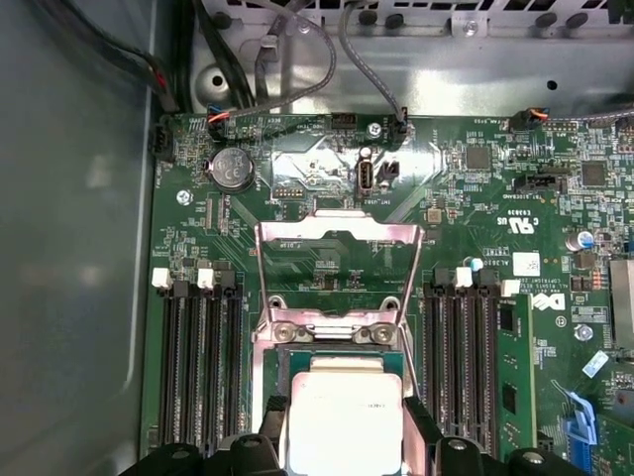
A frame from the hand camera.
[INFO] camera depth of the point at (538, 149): 19.5 cm
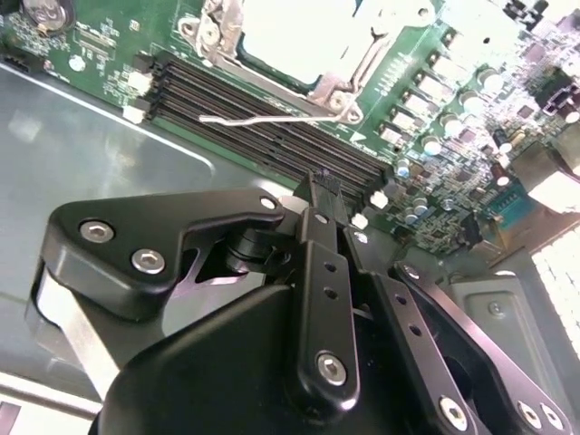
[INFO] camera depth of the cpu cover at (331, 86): 17.5 cm
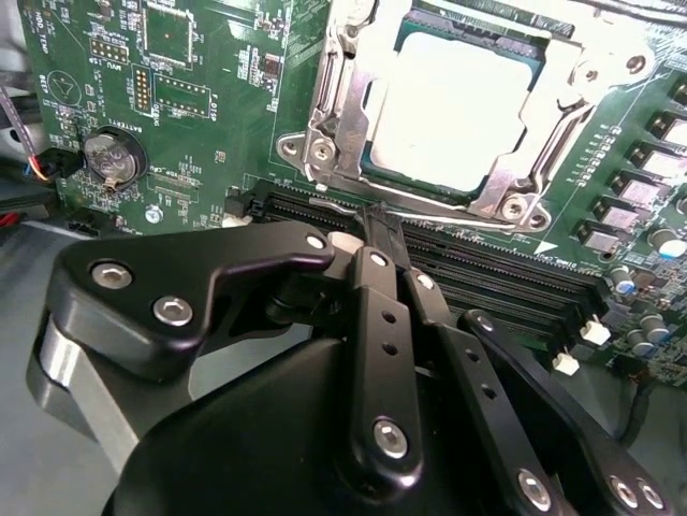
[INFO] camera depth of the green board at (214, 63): 13.9 cm
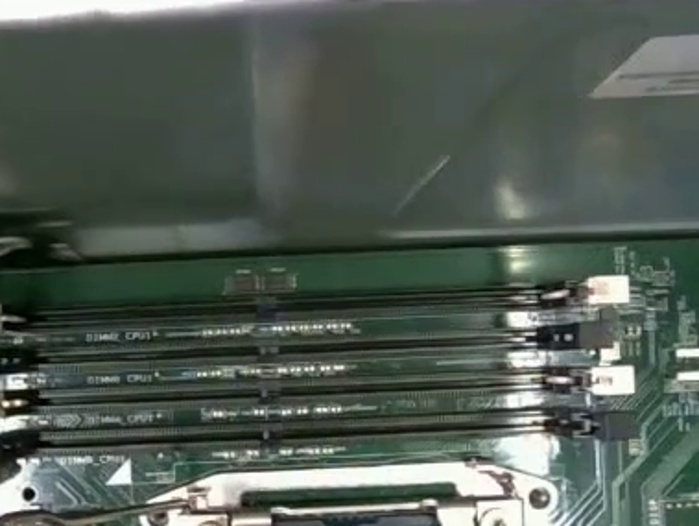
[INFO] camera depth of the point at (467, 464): 17.9 cm
